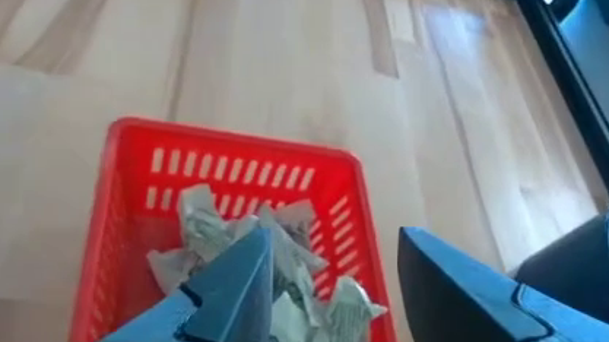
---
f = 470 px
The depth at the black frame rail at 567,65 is 45.9 centimeters.
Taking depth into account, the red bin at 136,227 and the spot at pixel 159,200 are 1.6 centimeters apart.
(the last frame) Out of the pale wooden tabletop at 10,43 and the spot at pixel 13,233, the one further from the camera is the pale wooden tabletop at 10,43.
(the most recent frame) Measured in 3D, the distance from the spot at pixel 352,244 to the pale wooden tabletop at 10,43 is 22.1 centimeters.
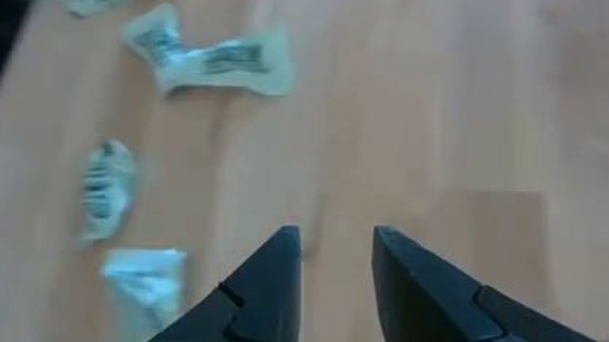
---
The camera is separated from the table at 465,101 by 20.7 centimeters.
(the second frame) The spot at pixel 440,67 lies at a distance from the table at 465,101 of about 2.0 centimeters.
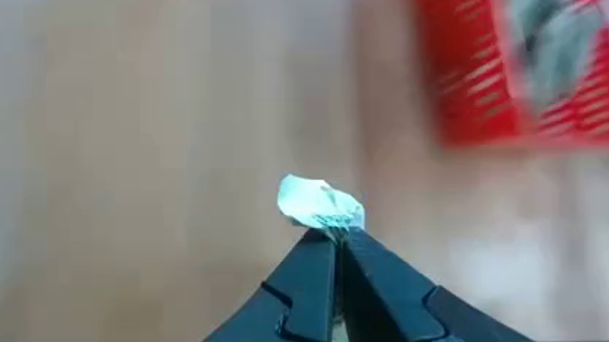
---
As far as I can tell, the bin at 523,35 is 24.4 centimeters from the camera.
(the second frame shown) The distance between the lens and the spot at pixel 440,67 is 21.6 centimeters.
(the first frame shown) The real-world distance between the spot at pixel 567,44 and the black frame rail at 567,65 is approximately 3.6 centimeters.
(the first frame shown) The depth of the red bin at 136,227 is 22.4 centimeters.
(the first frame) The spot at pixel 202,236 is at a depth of 20.4 centimeters.
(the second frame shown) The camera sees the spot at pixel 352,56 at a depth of 22.6 centimeters.
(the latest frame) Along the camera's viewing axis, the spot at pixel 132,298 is 15.4 centimeters out.
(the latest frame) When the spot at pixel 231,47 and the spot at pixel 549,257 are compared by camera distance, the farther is the spot at pixel 549,257.
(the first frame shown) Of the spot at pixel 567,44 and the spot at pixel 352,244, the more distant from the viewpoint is the spot at pixel 567,44.
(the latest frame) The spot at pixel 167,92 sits 17.7 centimeters from the camera.
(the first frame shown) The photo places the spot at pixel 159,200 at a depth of 22.5 centimeters.
